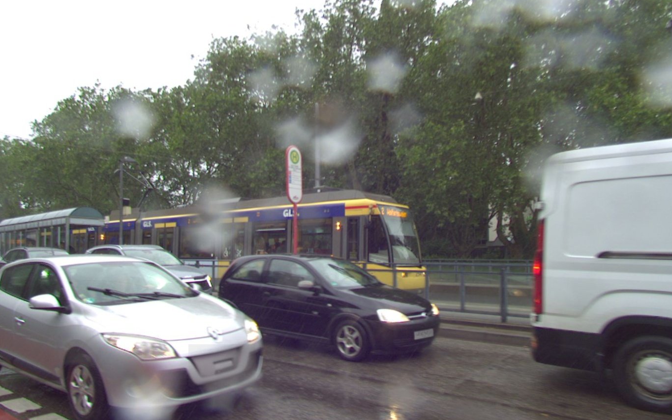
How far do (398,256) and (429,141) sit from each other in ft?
57.0

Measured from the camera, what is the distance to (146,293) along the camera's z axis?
214 inches

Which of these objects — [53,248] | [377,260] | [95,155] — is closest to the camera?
[377,260]

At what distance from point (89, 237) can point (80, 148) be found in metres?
29.2

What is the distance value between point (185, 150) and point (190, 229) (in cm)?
2104

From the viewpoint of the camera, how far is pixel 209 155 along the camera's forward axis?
127ft

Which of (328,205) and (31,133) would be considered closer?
(328,205)

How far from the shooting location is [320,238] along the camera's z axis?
581 inches

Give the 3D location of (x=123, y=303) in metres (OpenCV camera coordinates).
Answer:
(-2.34, 1.00, 5.19)

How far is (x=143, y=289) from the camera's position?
5950 millimetres

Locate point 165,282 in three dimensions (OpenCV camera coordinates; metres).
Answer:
(-2.00, 0.82, 5.59)

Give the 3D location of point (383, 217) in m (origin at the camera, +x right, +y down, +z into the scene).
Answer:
(1.46, 0.23, 15.32)

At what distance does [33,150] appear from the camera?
6173 centimetres

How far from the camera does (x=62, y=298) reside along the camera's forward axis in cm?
496

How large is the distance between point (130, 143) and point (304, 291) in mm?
44712

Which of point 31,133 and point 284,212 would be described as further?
point 31,133

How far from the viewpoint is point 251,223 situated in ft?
54.2

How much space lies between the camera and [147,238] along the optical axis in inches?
800

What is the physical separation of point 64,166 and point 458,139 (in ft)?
148

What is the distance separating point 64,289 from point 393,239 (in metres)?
11.3

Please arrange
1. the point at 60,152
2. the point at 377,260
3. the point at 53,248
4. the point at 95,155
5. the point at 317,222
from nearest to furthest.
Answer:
1. the point at 377,260
2. the point at 317,222
3. the point at 53,248
4. the point at 95,155
5. the point at 60,152

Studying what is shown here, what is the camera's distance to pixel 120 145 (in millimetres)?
45936

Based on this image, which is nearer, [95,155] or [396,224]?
[396,224]
